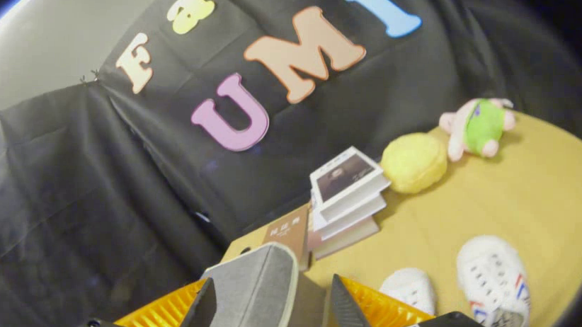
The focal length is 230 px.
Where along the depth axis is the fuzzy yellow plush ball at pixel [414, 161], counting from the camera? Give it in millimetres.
The camera is 469 millimetres from the fuzzy yellow plush ball at pixel [414, 161].
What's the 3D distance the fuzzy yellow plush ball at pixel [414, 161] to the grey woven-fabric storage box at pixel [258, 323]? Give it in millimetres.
Somewhere around 464 millimetres.
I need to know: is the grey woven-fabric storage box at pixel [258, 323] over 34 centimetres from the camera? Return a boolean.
False
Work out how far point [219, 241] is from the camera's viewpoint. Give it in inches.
Maybe 42.9 inches.
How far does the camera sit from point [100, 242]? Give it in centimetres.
Around 63.7 centimetres.
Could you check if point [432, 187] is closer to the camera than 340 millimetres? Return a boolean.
False
